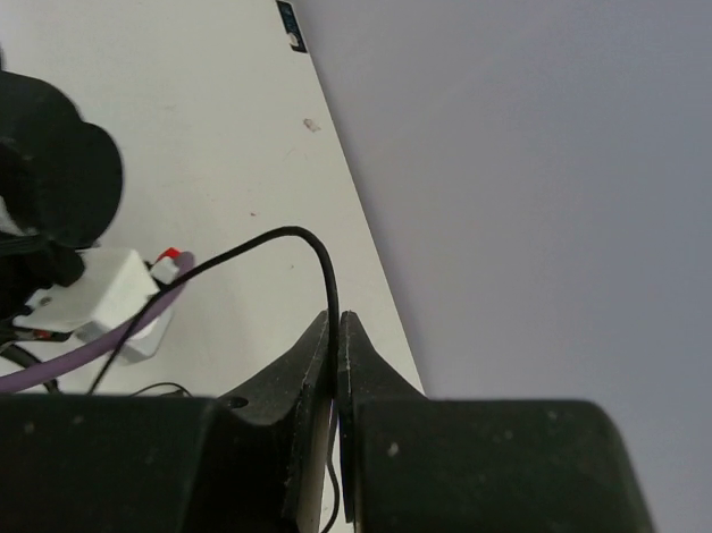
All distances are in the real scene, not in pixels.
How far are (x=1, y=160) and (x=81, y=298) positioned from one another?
100 millimetres

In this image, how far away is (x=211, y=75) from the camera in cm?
66.5

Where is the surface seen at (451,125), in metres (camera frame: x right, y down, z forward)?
(0.132, -0.195, 0.616)

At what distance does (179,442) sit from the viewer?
31 mm

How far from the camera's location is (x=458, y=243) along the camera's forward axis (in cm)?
63.0

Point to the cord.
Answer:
(300, 234)

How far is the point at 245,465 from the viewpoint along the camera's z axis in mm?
42

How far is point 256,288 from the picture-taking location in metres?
0.591

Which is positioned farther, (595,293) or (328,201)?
(328,201)

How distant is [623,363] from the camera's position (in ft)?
1.585

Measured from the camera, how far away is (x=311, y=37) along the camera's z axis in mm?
817

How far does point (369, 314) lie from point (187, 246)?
0.285 metres

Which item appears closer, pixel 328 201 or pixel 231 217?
pixel 231 217

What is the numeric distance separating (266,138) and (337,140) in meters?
0.144

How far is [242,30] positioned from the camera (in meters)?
0.735

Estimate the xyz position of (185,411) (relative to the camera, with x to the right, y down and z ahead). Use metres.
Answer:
(-0.013, 0.011, 0.033)

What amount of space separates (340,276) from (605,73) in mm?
421

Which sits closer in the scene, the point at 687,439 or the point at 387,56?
the point at 687,439
